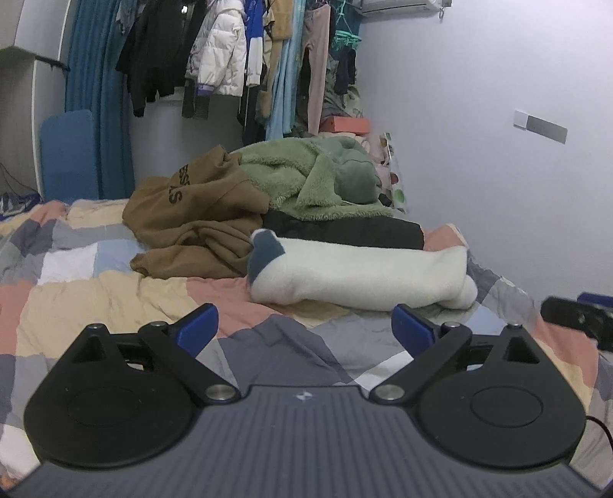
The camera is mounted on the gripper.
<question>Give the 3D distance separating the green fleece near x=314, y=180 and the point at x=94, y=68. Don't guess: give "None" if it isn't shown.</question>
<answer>227.6 cm</answer>
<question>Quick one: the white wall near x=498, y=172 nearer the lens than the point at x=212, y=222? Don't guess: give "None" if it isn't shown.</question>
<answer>No</answer>
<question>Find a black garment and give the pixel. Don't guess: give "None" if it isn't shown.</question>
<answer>x=345, y=230</answer>
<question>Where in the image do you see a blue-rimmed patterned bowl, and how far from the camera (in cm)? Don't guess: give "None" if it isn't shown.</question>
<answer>None</answer>
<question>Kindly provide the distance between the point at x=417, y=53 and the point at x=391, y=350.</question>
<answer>225.3 cm</answer>
